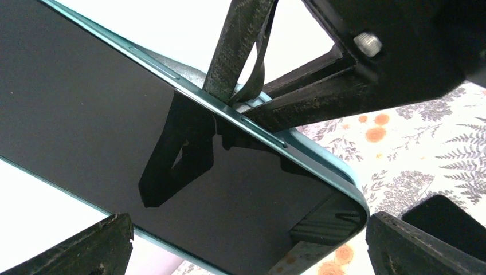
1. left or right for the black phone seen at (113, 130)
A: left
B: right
A
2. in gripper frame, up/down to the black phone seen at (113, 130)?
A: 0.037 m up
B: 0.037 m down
A
